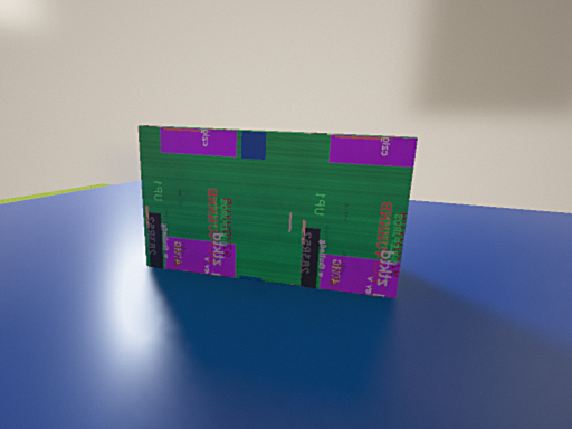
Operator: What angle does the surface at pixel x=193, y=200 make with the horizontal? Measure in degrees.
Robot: 90
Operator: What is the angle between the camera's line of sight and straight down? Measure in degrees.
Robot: 77
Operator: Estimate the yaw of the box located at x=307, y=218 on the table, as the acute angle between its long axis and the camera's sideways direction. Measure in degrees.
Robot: 11
